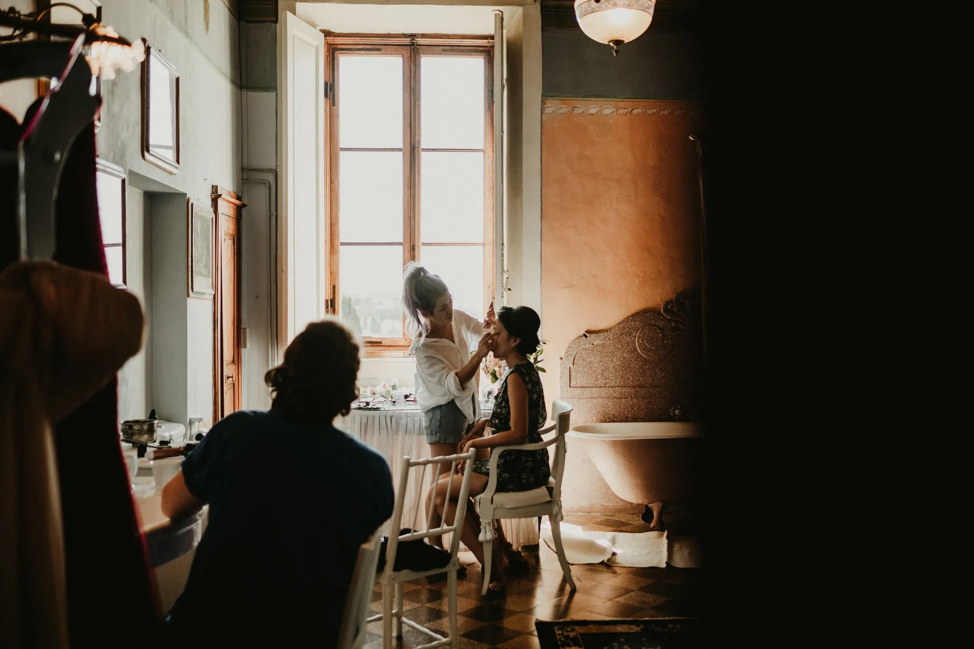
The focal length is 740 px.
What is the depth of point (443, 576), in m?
3.840
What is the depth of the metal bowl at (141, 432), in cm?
296.1
